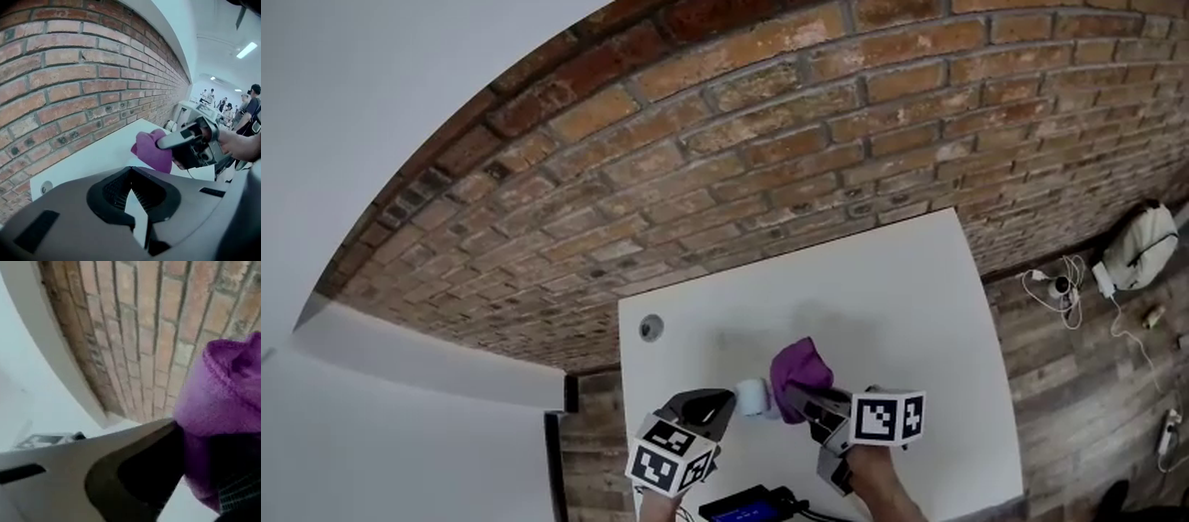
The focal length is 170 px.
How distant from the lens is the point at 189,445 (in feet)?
0.322

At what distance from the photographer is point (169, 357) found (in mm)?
519

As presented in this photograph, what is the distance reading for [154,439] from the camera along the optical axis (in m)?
0.086

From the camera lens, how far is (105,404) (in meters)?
1.332

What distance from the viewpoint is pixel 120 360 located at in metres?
0.675

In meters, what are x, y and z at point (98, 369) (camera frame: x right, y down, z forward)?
(-0.155, -0.101, 0.847)

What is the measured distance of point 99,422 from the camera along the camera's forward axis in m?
1.316

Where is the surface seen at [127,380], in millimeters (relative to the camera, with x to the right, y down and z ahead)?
(-16, -49, 802)

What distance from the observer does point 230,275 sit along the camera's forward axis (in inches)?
8.50

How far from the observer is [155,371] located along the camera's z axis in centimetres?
62.7

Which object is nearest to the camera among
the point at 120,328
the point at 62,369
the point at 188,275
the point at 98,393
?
the point at 188,275

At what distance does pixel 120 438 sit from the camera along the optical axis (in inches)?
3.38

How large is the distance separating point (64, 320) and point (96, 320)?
18.0cm

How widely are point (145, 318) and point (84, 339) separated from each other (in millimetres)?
335

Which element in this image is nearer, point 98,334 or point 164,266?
point 164,266

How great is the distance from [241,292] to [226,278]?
0.147 feet

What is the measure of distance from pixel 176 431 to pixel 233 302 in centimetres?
31.1

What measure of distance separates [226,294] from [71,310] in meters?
0.508

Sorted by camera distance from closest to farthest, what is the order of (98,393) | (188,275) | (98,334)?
(188,275) < (98,334) < (98,393)

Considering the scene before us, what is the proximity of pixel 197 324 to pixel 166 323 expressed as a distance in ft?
0.274

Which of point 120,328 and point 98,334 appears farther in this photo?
point 98,334

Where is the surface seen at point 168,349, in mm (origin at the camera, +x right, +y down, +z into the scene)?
(109, -123, 489)

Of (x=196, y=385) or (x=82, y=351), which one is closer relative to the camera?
(x=196, y=385)
